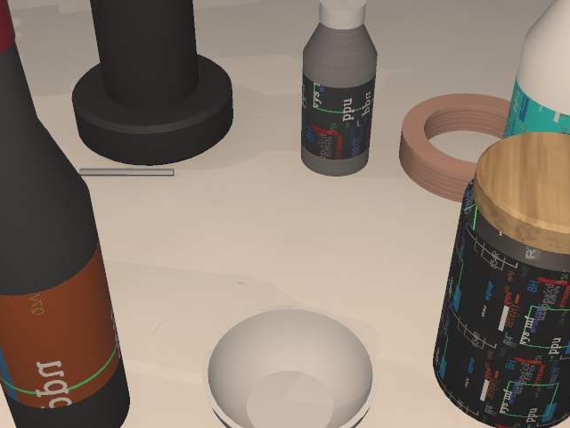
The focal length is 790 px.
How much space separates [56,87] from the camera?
66.9 cm

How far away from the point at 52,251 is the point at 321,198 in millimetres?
268

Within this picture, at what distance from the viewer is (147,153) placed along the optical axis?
0.572 m

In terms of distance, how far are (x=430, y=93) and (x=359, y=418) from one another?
360mm

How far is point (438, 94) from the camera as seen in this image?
0.660 m

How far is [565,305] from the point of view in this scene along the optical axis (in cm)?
34.2

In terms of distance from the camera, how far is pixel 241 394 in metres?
0.417

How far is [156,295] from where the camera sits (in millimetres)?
481

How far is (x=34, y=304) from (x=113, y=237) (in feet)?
0.648

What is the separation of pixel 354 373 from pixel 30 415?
0.536ft

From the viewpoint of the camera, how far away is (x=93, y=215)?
338mm

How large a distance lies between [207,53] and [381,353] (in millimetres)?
371

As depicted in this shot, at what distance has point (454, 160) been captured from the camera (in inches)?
21.61

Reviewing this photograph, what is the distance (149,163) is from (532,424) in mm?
320

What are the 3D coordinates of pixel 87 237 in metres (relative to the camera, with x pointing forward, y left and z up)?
(0.331, 0.083, -0.010)

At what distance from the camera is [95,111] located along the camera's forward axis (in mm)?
576

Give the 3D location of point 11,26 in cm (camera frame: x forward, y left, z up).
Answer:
(27.8, 9.7, 6.6)

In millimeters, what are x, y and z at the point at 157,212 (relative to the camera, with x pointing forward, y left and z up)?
(542, 88, 1)
